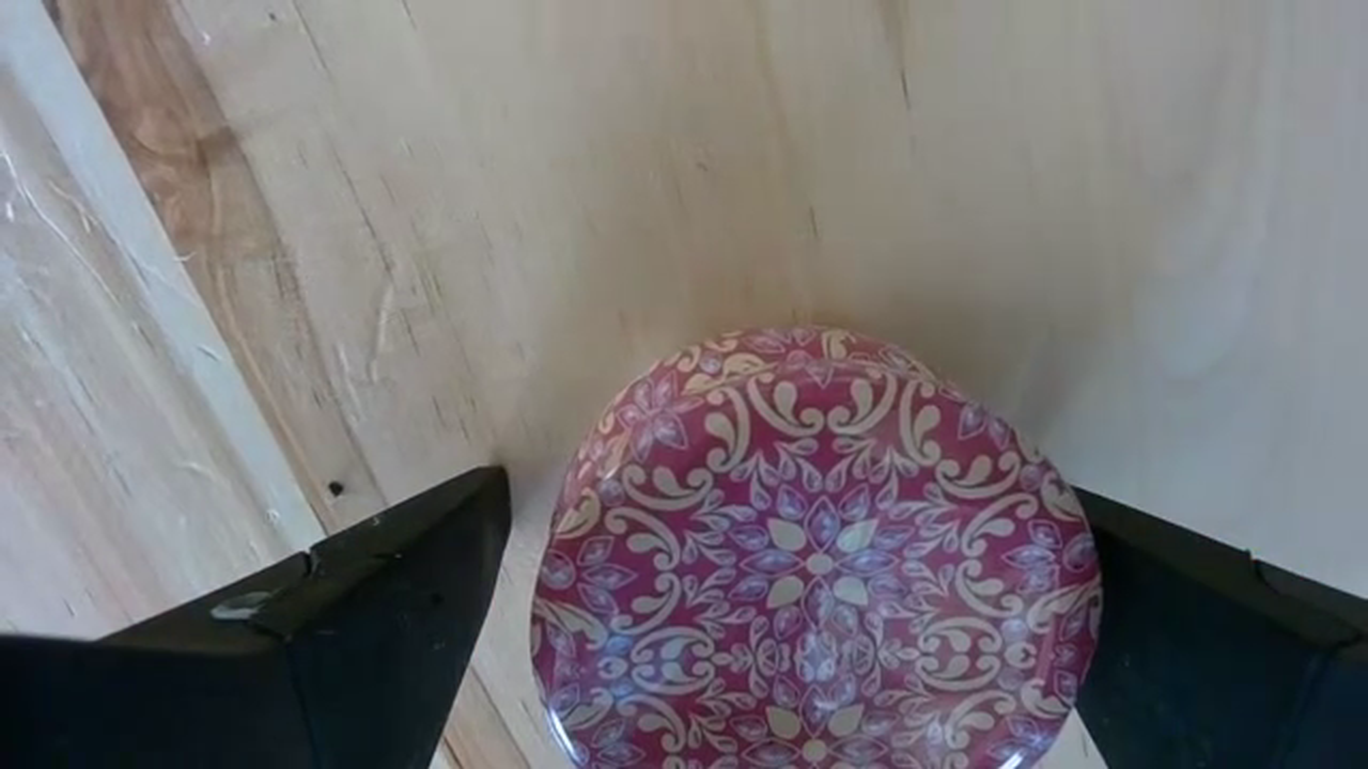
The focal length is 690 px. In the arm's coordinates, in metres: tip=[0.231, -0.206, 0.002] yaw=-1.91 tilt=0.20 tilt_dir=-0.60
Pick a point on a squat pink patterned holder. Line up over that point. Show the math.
Squat pink patterned holder: pixel (819, 601)
Spot straight below the gripper: (753, 512)
Offset right in the picture ≈ 0.001 m
Offset up in the picture ≈ 0.004 m
Picture right, in the arm's axes = (cos(yaw), sin(yaw)) = (cos(-1.91), sin(-1.91)) = (-0.333, -0.943)
Picture up, in the arm's axes = (-sin(yaw), cos(yaw)) = (0.943, -0.333)
Move = offset right × picture right + offset up × picture up = 0.001 × (-0.333, -0.943) + 0.004 × (0.943, -0.333) = (0.003, -0.002) m
New position = tip + move = (0.231, -0.206) + (0.003, -0.002) = (0.234, -0.208) m
Distance to move = √(0.003² + (-0.002)²) = 0.004 m
Lined up already (within 0.02 m)? 0.004 < 0.02, so yes
